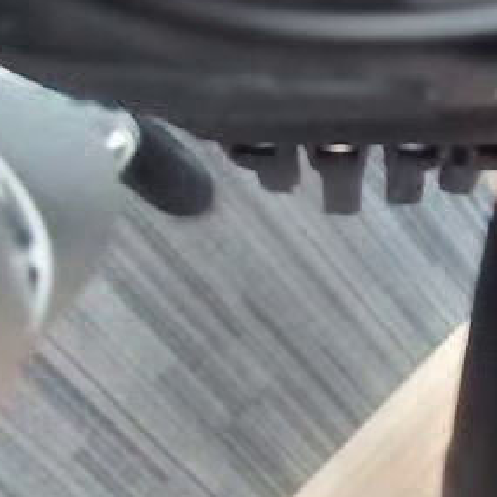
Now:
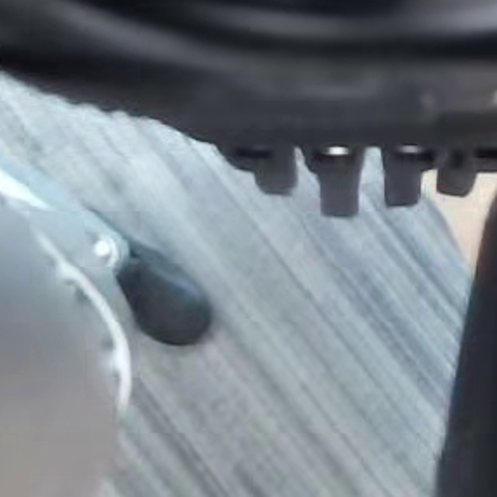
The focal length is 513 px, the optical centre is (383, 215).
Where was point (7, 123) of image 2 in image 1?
out of view
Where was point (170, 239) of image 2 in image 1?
hidden
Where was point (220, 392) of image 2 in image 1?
[225, 230]
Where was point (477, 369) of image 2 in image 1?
on the gripper
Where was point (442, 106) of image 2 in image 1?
on the gripper
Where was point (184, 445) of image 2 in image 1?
[194, 276]
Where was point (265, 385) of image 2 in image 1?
[267, 224]
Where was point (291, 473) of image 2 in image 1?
[294, 301]
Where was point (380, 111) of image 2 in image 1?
on the gripper
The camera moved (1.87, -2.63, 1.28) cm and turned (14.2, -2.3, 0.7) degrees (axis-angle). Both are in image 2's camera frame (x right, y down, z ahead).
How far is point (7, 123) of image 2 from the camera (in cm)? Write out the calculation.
In image 1: out of view, so can't triangulate
Estimated depth ≈ 50.5 cm
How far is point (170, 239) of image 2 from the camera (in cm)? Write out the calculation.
In image 1: hidden, so can't triangulate
Estimated depth ≈ 53.3 cm
